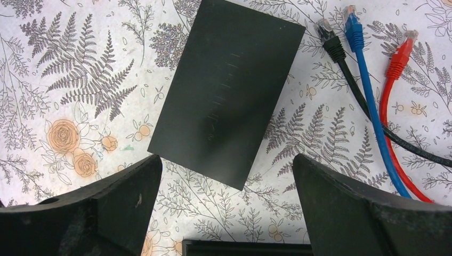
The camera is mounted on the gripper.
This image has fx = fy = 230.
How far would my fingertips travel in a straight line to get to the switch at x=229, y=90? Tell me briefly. Measured from the fingertips, the switch at x=229, y=90 is 0.083 m away.
